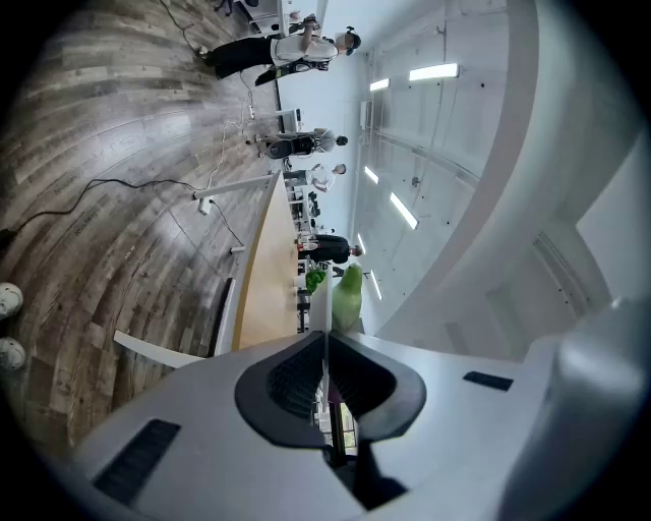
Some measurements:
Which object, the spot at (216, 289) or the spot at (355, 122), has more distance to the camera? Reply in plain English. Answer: I think the spot at (355, 122).
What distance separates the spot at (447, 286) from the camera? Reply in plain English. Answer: Looks like 1.34 m.
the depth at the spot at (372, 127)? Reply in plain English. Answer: Depth: 4.06 m.
